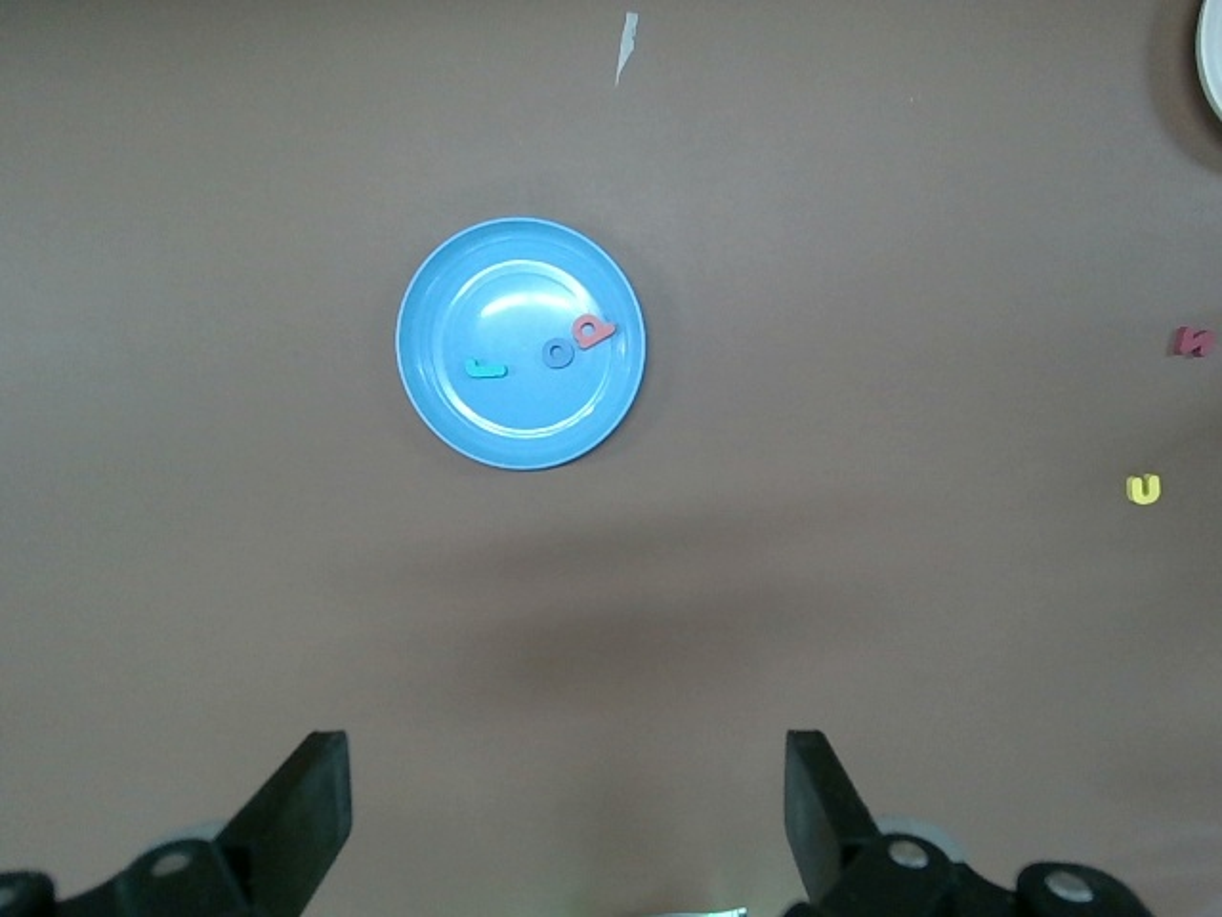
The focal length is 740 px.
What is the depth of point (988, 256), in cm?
60.0
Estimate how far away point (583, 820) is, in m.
0.672
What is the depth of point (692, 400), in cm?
61.8
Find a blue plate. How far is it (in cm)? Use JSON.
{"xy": [520, 344], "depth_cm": 60.2}
